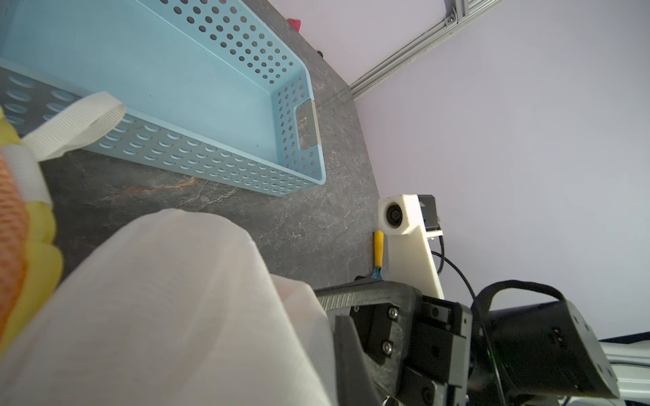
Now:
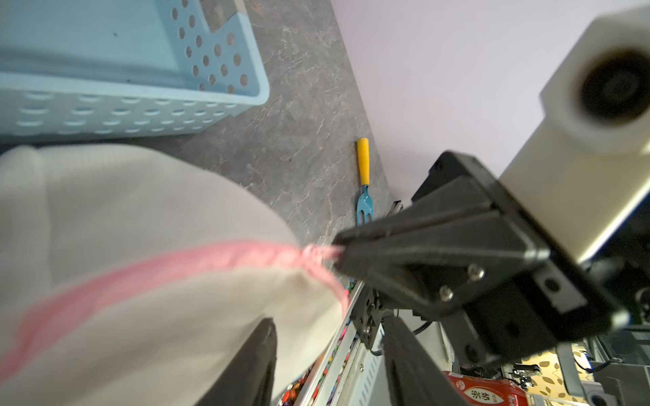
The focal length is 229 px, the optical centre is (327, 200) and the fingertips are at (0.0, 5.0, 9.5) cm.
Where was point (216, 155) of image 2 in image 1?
[284, 211]
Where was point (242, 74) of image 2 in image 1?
[313, 171]
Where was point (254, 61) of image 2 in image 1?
[321, 166]
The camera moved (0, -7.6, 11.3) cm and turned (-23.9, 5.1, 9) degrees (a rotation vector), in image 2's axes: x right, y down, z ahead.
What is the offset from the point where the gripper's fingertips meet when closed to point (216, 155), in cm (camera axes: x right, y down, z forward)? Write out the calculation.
Match in image 1: (284, 211)
Lens distortion: small
Without the rotation = (284, 211) rotated by (23.9, -5.1, -9) degrees = (253, 120)
Parallax in x = 253 − 216 = 37 px
Pixels from centre = 253 − 327 = -74 px
Depth = (focal length × move right − pixels from centre × move ahead) ÷ parallax = (229 × 0 − (-74) × 11.3) ÷ 37 = (0 − (-836.2)) ÷ 37 = 836.2 ÷ 37 = 22.6 cm
Right of the camera ≈ -11.0 cm
Down from the camera ≈ -4.2 cm
From the fingertips = (right, down, depth) − fingertips = (-11.0, -4.2, 22.6) − (0.0, 5.0, 9.5) = (-11.0, -9.2, 13.1) cm
Between the fingers? no
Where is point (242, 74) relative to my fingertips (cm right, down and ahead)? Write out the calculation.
Match in image 1: (313, 171)
Lens distortion: small
Without the rotation = (313, 171) rotated by (23.9, -5.1, -9) degrees = (275, 66)
Parallax in x = 275 − 242 = 33 px
Pixels from centre = 275 − 327 = -52 px
Depth = (focal length × move right − pixels from centre × move ahead) ÷ parallax = (229 × 0 − (-52) × 11.3) ÷ 33 = (0 − (-587.6)) ÷ 33 = 587.6 ÷ 33 = 17.8 cm
Right of the camera ≈ -6.7 cm
Down from the camera ≈ -9.1 cm
From the fingertips = (right, down, depth) − fingertips = (-6.7, -9.1, 17.8) − (0.0, 5.0, 9.5) = (-6.7, -14.1, 8.3) cm
Between the fingers? no
